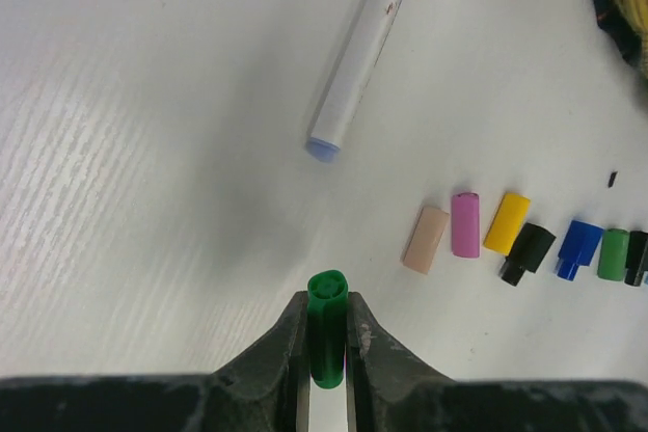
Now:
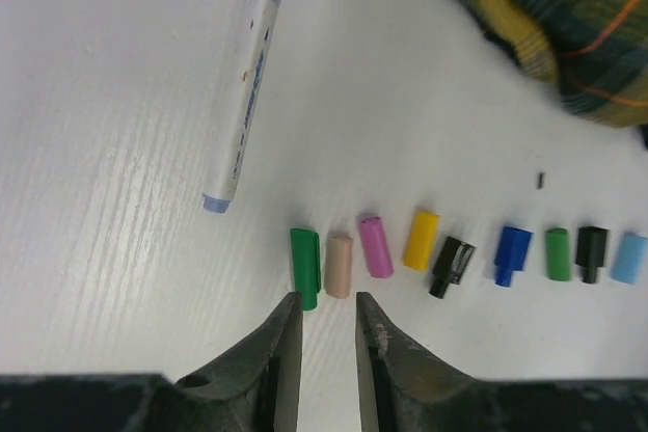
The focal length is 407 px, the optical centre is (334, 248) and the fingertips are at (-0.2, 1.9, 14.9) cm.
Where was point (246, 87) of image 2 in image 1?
[387, 21]
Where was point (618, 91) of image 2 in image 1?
out of view
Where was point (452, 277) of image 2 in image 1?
[530, 265]
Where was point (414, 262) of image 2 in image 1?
[497, 245]
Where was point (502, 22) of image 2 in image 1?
[640, 6]
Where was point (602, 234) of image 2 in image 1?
out of view
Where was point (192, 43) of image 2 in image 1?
out of view
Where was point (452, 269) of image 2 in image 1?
[532, 257]
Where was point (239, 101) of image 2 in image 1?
[377, 37]
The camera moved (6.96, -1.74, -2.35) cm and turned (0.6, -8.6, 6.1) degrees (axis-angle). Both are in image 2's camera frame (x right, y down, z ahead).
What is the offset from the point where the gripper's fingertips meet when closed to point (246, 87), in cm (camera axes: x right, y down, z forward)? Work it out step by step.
In image 1: (387, 21)
Lens distortion: small
Corrected for the turn = (387, 21) rotated by (-0.6, 8.6, -6.1) degrees = (425, 13)
Parallax in x = 425 - 246 = 179 px
Pixels from centre = 425 - 334 = 91 px
Depth = (focal length * move right - pixels from centre * move ahead) / parallax = (407 * 6.96 - 91 * (-2.35)) / 179 = (2832.72 - (-213.85)) / 179 = 3046.57 / 179 = 17.0 cm
Right of the camera = (x - centre x) * depth / focal length = (246 - 334) * 17.0 / 407 = -3.7 cm
Down from the camera = (y - centre y) * depth / focal length = (87 - 248) * 17.0 / 407 = -6.7 cm
From the fingertips = (right, down, depth) - fingertips = (-3.7, -6.7, 17.0) - (-0.2, 1.9, 14.9) = (-3.5, -8.6, 2.1) cm
Between the fingers? no
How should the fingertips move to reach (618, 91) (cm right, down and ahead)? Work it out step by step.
In image 1: out of view, so can't triangulate
Estimated depth ≈ 18.5 cm
Right of the camera ≈ 13.1 cm
Down from the camera ≈ -7.2 cm
From the fingertips = (right, down, depth) - fingertips = (13.1, -7.2, 18.5) - (-0.2, 1.9, 14.9) = (13.3, -9.1, 3.6) cm
Between the fingers? no
